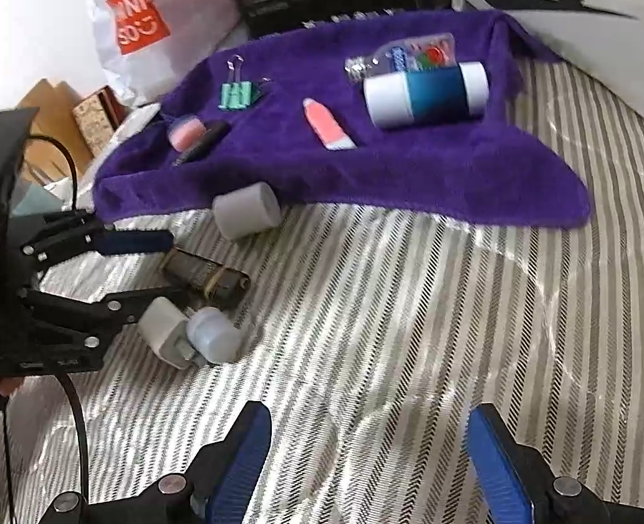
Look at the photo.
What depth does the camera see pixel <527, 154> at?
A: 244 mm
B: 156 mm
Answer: B
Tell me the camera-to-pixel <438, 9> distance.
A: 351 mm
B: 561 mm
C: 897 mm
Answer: A
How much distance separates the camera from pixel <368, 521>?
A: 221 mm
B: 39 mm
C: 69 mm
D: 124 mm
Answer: D
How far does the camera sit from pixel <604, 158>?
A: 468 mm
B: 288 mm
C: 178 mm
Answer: C
